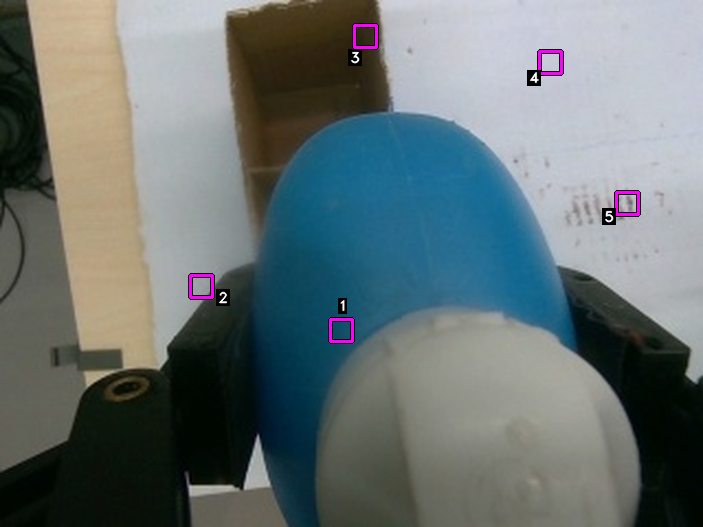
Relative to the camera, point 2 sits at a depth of 0.495 m.
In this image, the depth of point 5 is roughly 0.472 m.
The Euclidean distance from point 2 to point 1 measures 0.449 m.
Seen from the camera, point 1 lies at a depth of 0.073 m.
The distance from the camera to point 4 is 0.459 m.
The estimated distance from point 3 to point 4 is 0.214 m.
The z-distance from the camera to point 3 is 0.352 m.
